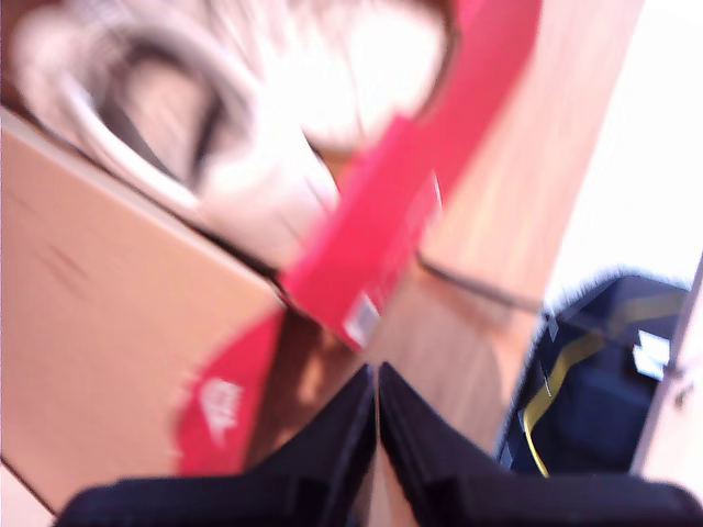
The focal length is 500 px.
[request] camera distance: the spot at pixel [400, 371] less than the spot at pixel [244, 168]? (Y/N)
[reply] N
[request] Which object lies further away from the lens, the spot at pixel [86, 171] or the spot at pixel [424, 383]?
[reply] the spot at pixel [424, 383]
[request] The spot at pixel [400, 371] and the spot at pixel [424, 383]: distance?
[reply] 0.6 in
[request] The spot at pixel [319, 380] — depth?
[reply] 11.2 in
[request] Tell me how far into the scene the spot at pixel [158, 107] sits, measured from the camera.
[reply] 10.2 in
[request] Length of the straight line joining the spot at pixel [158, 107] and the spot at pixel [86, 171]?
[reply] 2.6 in
